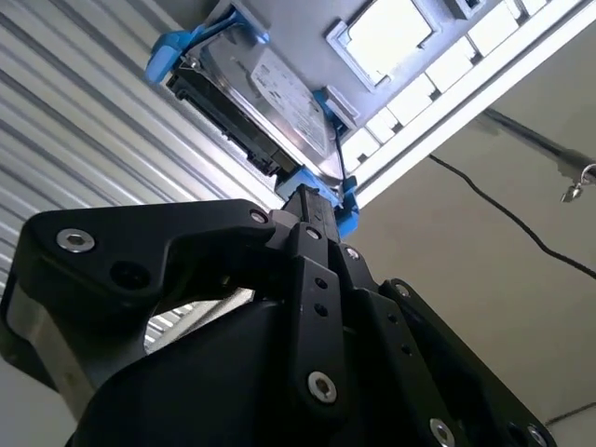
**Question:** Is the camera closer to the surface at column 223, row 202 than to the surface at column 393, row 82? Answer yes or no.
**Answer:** yes

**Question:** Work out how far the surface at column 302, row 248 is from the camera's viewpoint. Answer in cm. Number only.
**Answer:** 10.7

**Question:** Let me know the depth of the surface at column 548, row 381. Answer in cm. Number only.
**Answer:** 198.4

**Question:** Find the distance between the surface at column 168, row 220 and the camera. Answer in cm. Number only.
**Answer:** 9.1

